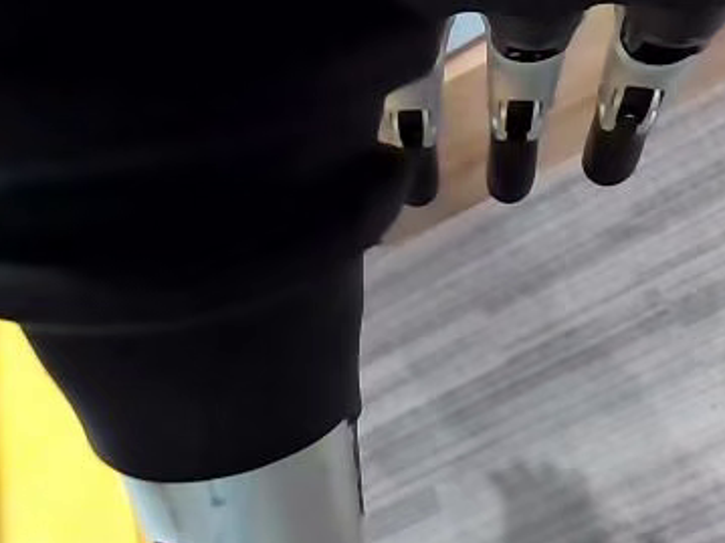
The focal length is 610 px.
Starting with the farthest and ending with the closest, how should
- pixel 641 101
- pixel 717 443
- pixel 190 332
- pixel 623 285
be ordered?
pixel 623 285 → pixel 717 443 → pixel 641 101 → pixel 190 332

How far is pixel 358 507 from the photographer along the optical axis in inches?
3.03

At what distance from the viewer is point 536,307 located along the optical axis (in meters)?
0.62

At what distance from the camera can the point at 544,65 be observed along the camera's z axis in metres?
0.13

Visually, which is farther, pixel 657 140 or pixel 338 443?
pixel 657 140

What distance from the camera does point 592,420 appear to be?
0.55 meters

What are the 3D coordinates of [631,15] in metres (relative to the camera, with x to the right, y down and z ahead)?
(0.043, -0.041, 0.099)

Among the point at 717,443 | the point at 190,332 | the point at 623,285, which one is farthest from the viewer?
the point at 623,285

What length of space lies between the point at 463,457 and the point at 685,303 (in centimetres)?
26.0

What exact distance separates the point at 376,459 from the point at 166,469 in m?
0.59

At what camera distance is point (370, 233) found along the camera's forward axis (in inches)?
2.25

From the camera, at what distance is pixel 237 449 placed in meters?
0.06

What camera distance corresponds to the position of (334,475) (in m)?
0.07

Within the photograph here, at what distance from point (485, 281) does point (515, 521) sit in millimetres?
249

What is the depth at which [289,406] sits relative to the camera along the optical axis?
6.1 centimetres

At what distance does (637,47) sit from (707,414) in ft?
1.67

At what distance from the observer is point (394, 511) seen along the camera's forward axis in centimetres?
59.3

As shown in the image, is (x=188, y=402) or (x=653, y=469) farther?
(x=653, y=469)

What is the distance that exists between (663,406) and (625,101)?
48.2 centimetres

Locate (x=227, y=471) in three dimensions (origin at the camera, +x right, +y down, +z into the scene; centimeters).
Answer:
(-1.4, 2.1, 6.3)

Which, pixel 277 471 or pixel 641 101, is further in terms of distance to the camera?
pixel 641 101

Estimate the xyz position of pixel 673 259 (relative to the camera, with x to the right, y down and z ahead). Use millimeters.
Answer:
(306, -12, 581)

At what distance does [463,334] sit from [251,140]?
60.8cm
